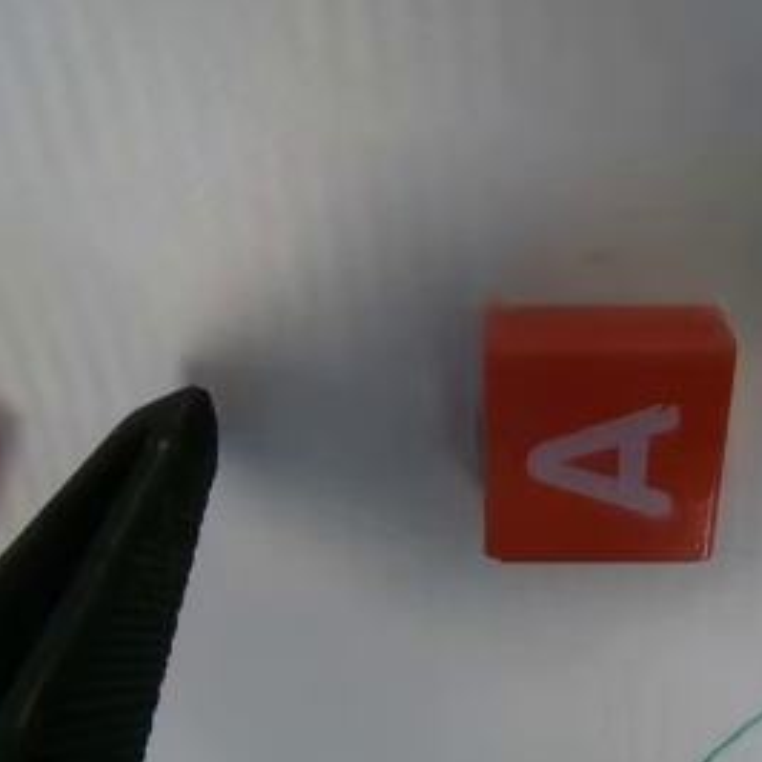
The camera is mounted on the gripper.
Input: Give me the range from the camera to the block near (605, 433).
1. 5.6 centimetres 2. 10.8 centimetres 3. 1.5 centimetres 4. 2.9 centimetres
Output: 2
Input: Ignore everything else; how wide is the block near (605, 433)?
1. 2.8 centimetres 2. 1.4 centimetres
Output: 1
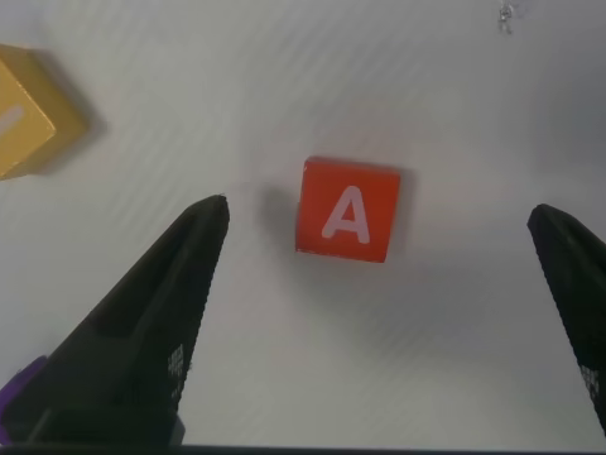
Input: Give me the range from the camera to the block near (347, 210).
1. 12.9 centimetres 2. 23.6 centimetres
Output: 1
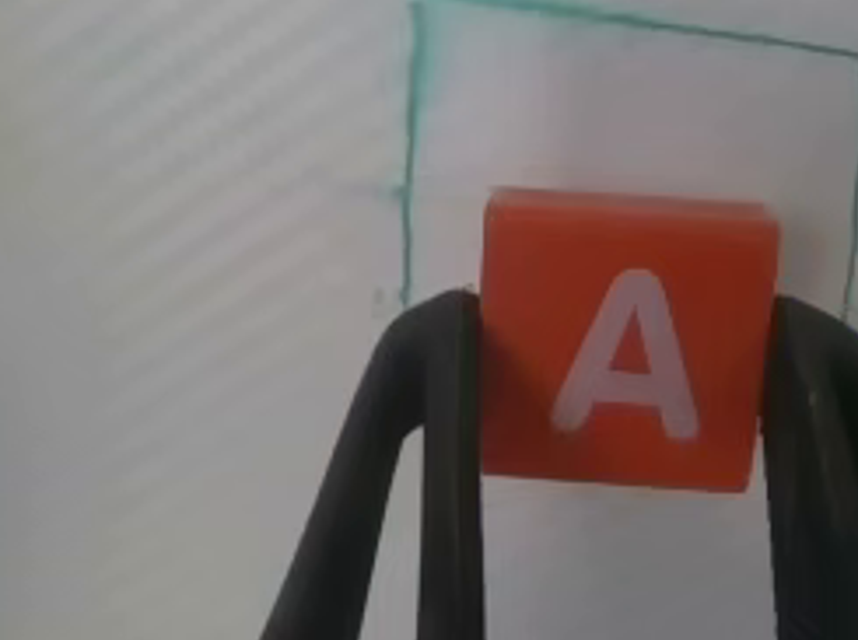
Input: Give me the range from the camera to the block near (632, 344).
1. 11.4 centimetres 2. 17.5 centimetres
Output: 1
